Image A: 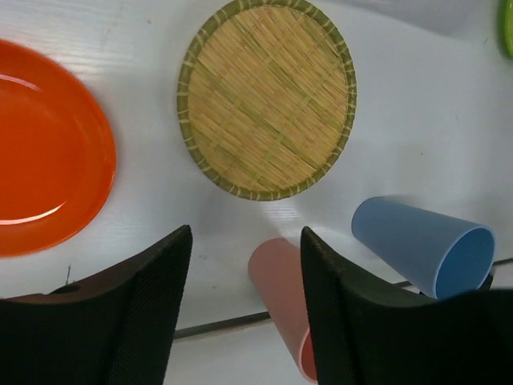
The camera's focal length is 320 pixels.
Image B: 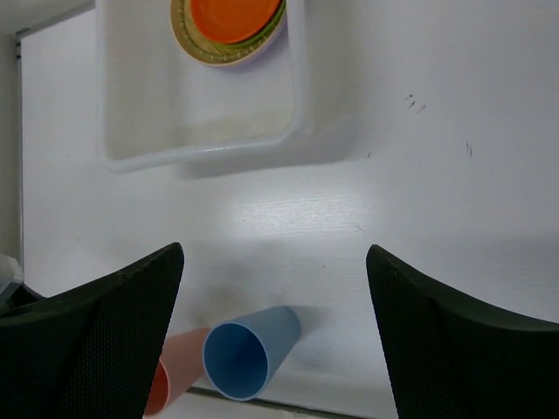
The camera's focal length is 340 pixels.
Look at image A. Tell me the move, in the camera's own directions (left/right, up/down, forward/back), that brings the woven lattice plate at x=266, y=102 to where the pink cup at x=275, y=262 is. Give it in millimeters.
Right: 9 mm, down: 151 mm, forward: 16 mm

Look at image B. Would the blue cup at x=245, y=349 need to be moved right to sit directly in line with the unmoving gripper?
Yes

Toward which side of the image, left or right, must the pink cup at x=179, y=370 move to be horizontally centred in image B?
Right

